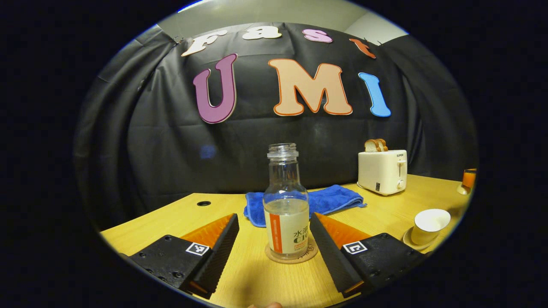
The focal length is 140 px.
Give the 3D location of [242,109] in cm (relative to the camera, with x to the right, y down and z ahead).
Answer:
(-12.4, -20.8, 49.6)

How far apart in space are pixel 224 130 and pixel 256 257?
48.9cm

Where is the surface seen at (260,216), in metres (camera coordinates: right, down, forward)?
(-0.035, 0.166, 0.303)

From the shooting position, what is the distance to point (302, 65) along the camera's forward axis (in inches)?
18.58

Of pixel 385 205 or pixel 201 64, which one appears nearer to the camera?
pixel 385 205

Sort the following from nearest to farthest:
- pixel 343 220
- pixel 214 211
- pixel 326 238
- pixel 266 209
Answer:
1. pixel 326 238
2. pixel 266 209
3. pixel 343 220
4. pixel 214 211

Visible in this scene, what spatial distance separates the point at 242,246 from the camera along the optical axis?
0.20 m

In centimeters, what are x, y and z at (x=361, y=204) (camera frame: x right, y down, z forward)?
(24.4, 15.3, 30.6)

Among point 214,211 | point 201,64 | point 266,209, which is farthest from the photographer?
point 201,64

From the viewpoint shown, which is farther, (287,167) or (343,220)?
(343,220)

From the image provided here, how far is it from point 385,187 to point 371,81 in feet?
1.98

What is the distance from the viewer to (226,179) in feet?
1.75

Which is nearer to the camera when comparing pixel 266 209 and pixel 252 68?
pixel 266 209

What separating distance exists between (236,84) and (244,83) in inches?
1.45

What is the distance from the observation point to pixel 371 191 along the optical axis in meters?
0.40

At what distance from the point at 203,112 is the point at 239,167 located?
1.016 ft

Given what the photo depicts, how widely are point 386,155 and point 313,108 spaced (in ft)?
1.09

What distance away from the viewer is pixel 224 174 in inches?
20.90

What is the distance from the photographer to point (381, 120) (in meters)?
0.50

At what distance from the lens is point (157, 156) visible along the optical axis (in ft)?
1.63

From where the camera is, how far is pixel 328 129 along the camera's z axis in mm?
506

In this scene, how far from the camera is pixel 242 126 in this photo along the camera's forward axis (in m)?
0.51

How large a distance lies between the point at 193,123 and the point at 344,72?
75.5 cm
